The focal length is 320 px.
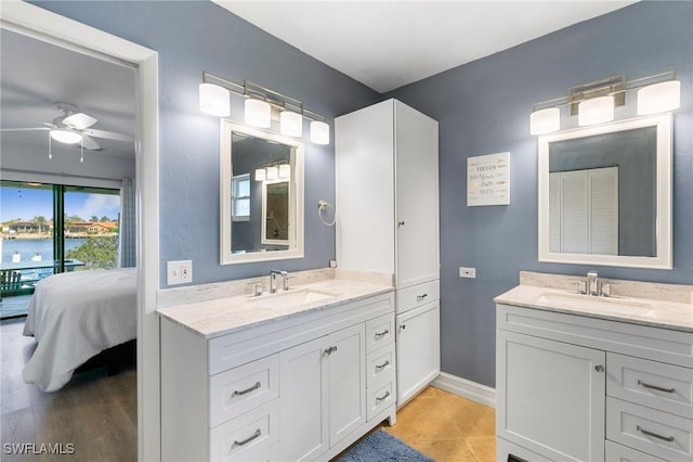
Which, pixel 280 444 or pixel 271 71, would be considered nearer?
pixel 280 444

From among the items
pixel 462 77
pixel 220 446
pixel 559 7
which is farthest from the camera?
pixel 462 77

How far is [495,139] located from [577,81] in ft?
1.86

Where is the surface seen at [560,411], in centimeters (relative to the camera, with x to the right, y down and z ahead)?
(109, 92, 162)

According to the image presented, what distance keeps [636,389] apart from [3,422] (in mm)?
3112

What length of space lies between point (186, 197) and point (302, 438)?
1367 mm

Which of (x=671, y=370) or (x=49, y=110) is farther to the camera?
(x=49, y=110)

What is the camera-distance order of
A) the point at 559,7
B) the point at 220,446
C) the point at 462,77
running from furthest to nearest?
the point at 462,77 > the point at 559,7 > the point at 220,446

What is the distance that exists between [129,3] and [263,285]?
5.23ft

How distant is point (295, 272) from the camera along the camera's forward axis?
225 centimetres

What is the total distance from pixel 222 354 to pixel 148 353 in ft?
1.81

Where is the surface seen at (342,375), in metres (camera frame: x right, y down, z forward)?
(-0.02, 0.81, 1.78)

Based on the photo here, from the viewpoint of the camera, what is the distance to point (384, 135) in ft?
7.27

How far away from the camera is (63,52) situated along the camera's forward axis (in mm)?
1618

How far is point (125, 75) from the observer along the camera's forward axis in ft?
5.42

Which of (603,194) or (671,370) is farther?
(603,194)

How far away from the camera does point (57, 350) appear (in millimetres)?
1819

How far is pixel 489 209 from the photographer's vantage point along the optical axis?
2.38 metres

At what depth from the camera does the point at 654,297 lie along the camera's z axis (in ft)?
5.84

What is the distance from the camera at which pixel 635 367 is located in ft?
4.74

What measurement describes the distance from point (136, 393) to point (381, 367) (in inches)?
53.7

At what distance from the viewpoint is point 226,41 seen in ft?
6.19

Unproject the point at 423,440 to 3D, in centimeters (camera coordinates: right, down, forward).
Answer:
(48, 130, 198)
